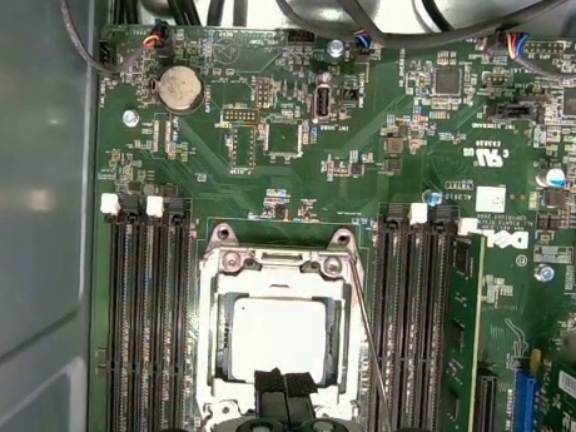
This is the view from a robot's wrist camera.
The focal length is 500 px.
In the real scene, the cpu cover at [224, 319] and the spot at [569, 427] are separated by 0.147 m, point to point.
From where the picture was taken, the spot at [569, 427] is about 0.203 m away.
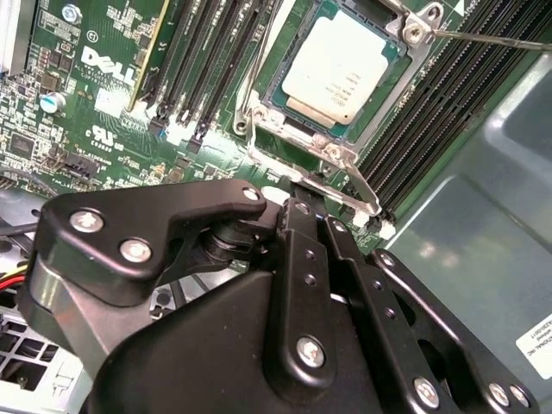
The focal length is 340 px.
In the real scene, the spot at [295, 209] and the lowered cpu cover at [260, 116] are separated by 0.069 m, point to point.
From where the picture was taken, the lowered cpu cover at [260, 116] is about 0.179 m away.
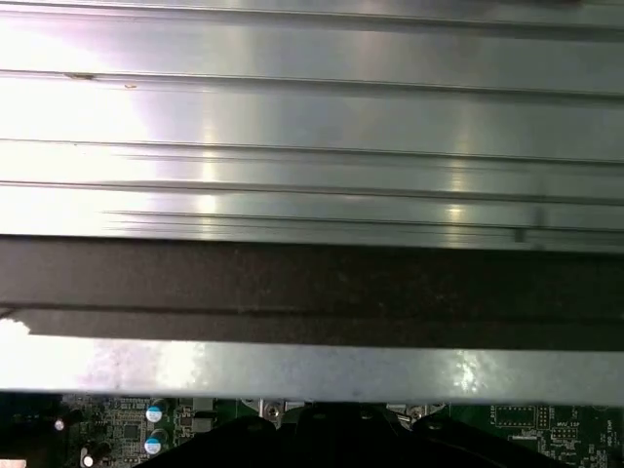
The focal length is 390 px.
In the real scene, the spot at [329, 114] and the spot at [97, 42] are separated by 0.140 m, point to point.
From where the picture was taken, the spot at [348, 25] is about 0.224 m away.
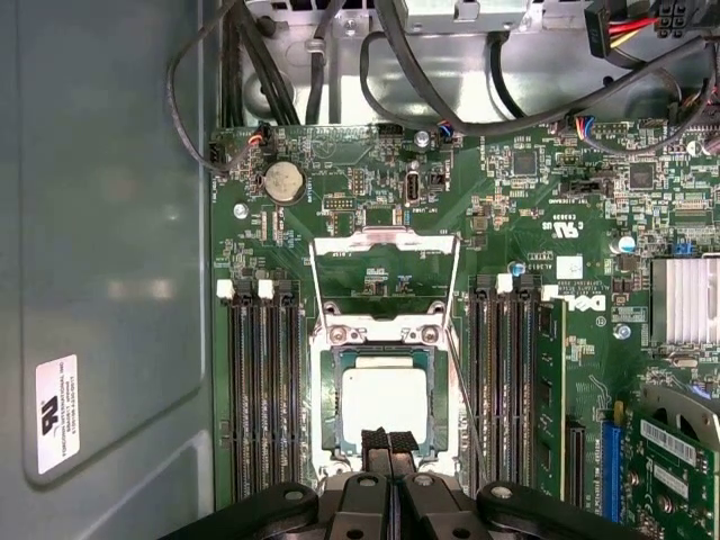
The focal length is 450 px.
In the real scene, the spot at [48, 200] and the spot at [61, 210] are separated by 0.005 m, point to point.
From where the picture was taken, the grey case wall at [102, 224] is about 0.148 m away.
